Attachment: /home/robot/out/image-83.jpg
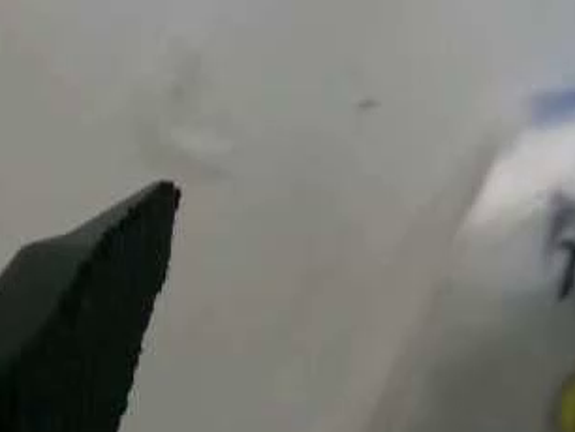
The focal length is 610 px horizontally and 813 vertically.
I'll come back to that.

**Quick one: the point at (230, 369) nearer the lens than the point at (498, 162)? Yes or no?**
No.

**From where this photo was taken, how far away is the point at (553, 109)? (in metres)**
0.39 m or so.

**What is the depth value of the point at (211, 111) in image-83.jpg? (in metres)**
Roughly 0.42 m from the viewpoint.

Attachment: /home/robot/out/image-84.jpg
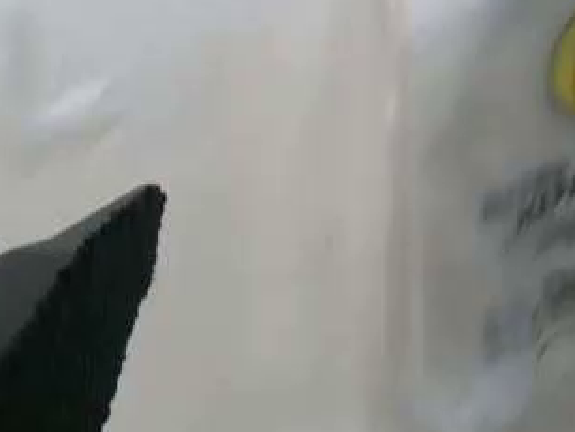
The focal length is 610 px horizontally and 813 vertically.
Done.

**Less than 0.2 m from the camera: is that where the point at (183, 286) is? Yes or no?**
No.

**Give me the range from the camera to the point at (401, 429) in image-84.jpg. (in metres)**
That's 0.47 m.

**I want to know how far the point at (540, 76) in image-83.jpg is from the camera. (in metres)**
Maybe 0.39 m.

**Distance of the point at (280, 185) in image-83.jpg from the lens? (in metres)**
That's 0.43 m.

